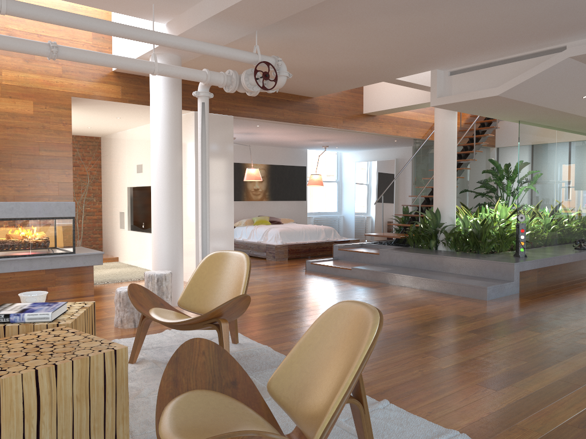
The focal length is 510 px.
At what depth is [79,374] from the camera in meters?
1.96

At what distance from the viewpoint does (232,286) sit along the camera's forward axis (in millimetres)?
3690

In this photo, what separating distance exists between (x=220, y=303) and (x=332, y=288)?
9.61 feet

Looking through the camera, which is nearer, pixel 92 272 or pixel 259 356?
pixel 259 356

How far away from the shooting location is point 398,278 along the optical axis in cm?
659

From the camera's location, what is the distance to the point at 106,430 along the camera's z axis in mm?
2052

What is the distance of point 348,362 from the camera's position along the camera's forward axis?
176cm

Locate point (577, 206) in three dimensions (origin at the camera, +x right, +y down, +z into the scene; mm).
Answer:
(4857, -220, 8675)

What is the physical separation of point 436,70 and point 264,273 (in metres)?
3.73

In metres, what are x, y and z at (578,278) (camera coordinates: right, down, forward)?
(4.06, 0.84, 7.23)

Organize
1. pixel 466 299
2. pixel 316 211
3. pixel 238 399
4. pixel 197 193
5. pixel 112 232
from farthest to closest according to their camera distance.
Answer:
pixel 316 211, pixel 112 232, pixel 197 193, pixel 466 299, pixel 238 399

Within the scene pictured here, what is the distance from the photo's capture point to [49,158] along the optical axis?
18.1ft

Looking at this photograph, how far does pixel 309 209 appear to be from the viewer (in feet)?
42.7

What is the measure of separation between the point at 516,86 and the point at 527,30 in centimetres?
80

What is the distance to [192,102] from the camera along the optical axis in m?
6.59

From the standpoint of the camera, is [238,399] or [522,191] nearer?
[238,399]

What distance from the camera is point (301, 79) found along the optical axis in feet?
22.0

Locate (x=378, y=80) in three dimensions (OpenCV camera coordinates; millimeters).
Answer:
(1137, -1852, 6745)

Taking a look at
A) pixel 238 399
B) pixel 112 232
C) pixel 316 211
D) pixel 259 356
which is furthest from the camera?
pixel 316 211

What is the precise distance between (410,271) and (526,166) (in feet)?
8.21

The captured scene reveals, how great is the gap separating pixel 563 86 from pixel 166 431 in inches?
227

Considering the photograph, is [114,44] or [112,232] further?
[112,232]

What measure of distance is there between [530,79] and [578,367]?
3.17 meters
